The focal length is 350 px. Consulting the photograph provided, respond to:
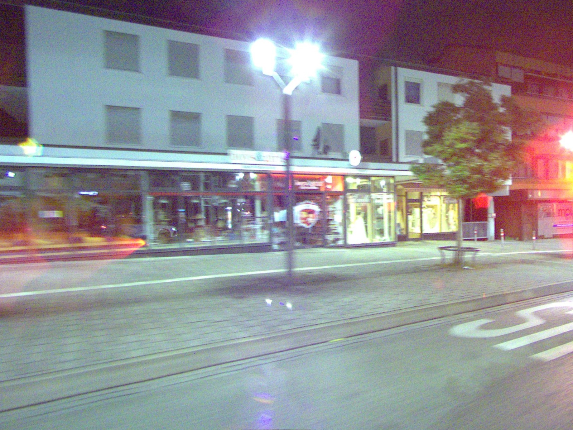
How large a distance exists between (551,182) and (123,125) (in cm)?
2969

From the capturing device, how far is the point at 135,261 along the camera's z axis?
10339mm

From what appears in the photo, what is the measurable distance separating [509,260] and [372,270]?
5.73 meters

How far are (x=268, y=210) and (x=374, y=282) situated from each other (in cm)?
678

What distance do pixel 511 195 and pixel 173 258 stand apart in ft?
73.9

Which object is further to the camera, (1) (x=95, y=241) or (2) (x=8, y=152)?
(1) (x=95, y=241)

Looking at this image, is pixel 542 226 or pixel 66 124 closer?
pixel 66 124

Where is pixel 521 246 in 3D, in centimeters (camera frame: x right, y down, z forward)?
(1154, 150, 1737)

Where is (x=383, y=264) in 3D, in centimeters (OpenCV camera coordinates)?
(292, 141, 1057)

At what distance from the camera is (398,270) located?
9548mm

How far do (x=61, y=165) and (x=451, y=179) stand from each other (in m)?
12.0

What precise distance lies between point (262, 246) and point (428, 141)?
7.04 meters

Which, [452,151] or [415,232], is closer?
[452,151]

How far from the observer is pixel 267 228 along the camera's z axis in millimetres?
13731

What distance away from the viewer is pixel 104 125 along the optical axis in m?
14.5

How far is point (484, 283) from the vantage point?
7.49m

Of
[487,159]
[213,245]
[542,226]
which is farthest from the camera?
[542,226]

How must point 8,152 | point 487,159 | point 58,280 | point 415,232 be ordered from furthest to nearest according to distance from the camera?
1. point 415,232
2. point 487,159
3. point 8,152
4. point 58,280

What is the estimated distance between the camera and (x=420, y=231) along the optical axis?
70.3 ft

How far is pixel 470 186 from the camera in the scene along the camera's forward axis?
10225 millimetres

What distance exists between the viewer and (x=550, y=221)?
27436 mm

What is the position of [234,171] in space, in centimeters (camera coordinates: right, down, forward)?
(-195, -157, 1310)

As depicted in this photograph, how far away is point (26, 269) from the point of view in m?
8.77
